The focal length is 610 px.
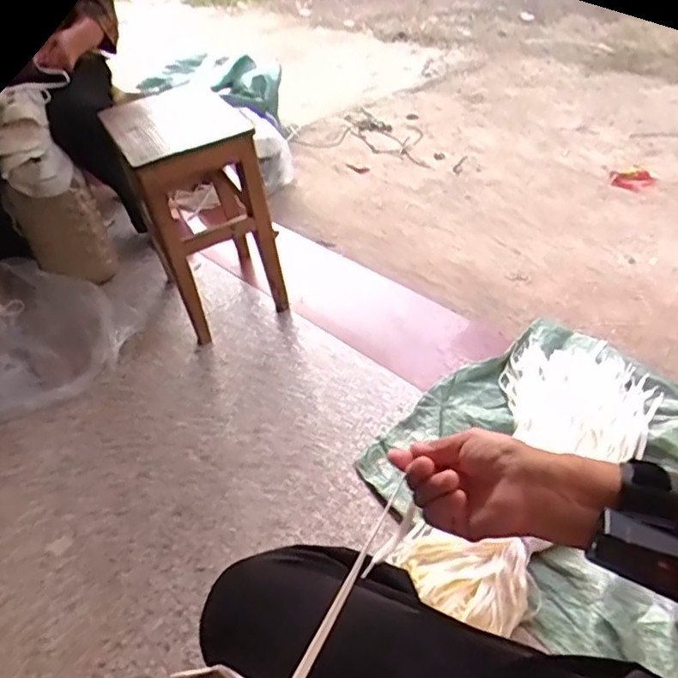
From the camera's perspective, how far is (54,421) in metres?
1.201

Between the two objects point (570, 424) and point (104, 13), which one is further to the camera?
point (104, 13)

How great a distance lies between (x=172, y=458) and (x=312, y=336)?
0.406 meters

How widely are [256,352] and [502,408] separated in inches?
20.83

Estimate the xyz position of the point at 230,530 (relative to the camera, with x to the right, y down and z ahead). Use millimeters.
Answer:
(-174, 307, 979)

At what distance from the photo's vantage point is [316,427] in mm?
1137

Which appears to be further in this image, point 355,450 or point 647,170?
point 647,170

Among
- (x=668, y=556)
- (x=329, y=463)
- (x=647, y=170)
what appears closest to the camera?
(x=668, y=556)

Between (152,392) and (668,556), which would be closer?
(668,556)

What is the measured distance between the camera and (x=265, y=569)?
45.6 cm

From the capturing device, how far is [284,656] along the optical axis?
41.2cm

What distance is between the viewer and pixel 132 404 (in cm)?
123.5

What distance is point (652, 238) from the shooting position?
1.860 meters

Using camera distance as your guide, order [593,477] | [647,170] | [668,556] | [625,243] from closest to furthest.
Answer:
1. [668,556]
2. [593,477]
3. [625,243]
4. [647,170]

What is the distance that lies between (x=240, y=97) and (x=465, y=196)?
841mm

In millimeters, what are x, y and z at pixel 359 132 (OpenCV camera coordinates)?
(80, -820, 2427)

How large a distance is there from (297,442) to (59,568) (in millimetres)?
428

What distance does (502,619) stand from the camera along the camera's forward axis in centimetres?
79.2

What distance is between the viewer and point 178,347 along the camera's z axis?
1370 mm

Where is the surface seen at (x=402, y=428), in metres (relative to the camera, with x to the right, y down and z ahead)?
(0.115, 0.161, 1.100)

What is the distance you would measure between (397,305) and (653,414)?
0.563 metres

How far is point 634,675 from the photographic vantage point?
41.8 cm

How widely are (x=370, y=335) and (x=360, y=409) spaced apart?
0.820 feet
